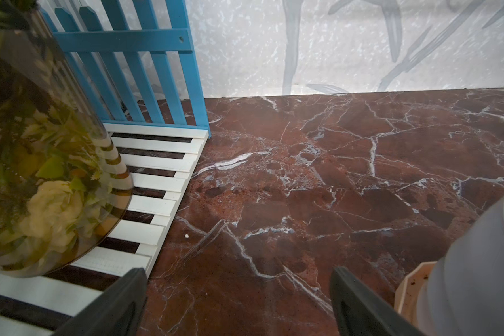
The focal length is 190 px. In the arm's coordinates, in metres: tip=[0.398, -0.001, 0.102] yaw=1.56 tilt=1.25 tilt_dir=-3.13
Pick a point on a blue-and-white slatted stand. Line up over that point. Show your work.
Blue-and-white slatted stand: at (62, 297)
Spot straight below the gripper: (243, 316)
Gap right in the image ≈ -0.155 m
Gap up in the image ≈ 0.011 m
Image right, in the arm's axes = (cos(yaw), sin(yaw)) = (cos(1.56), sin(1.56)) = (0.011, 1.000)
Image up, in the arm's axes = (-sin(yaw), cos(yaw)) = (-1.000, 0.011)
Move = gap right × image right + gap up × image up = -0.155 × (0.011, 1.000) + 0.011 × (-1.000, 0.011) = (-0.013, -0.155) m
New position = tip + move = (0.398, -0.001) + (-0.013, -0.155) = (0.385, -0.156) m
Distance to move = √((-0.013)² + (-0.155)²) = 0.156 m
Lined up before the move (within 0.02 m)? 0.156 ≥ 0.02, so no
